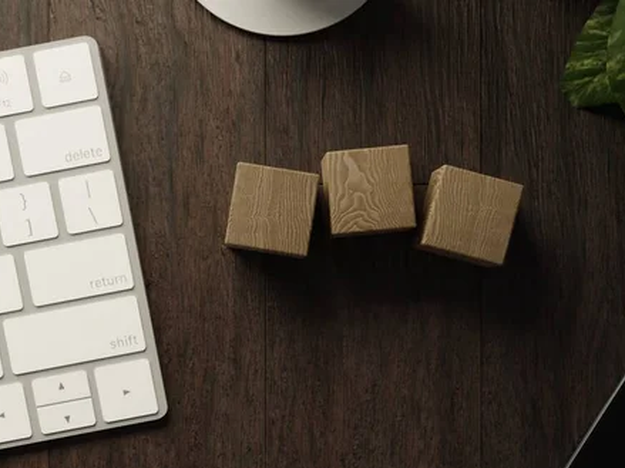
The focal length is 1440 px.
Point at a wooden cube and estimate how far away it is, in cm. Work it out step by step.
Location: (469, 215)
Endpoints: (424, 199), (511, 231)
Span in the image = sqrt((511 - 424)**2 + (231 - 199)**2) = 93 px
Real span ~ 2.5 cm
Distance = focal length * real span / span in the image = 1440 * 2.5 / 93 = 38.7 cm
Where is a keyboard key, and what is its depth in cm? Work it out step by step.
Location: (74, 334)
Endpoints: (7, 347), (141, 322)
Span in the image = sqrt((141 - 7)**2 + (347 - 322)**2) = 136 px
Real span ~ 3.8 cm
Distance = focal length * real span / span in the image = 1440 * 3.8 / 136 = 40.2 cm
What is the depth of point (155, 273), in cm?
40.9
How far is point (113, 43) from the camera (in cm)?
40.9
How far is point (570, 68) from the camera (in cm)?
40.8
